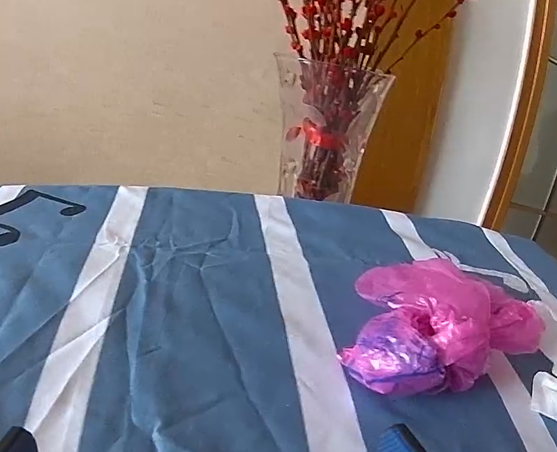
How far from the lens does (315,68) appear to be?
0.424 m

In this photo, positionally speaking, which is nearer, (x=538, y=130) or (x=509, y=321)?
(x=509, y=321)

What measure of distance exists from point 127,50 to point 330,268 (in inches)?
23.06

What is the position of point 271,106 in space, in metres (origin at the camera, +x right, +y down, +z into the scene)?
(-0.007, -0.222, 0.774)

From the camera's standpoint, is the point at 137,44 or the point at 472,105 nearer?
the point at 137,44

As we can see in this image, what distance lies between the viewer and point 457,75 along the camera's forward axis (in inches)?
30.89

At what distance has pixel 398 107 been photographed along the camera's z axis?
0.784 metres

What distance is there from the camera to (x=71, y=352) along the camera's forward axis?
19.9cm

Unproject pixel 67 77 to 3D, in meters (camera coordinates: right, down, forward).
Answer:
(-0.366, -0.290, 0.686)

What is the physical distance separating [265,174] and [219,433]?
68.8cm

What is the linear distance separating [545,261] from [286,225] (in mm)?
321

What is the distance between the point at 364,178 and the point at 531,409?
660mm

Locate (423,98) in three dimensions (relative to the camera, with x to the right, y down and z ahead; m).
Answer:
(0.284, -0.257, 0.780)

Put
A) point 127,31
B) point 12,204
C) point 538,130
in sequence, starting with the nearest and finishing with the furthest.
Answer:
point 12,204
point 127,31
point 538,130

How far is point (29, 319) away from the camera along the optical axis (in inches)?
8.43

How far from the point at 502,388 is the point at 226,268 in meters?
0.204

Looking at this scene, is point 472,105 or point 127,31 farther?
point 472,105

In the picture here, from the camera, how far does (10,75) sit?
65.7 cm

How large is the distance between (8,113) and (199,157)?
387mm

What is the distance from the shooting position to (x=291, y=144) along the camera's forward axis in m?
0.485

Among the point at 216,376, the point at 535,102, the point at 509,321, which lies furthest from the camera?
the point at 535,102

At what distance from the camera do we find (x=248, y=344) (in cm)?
23.0

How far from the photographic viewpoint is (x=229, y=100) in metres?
0.757
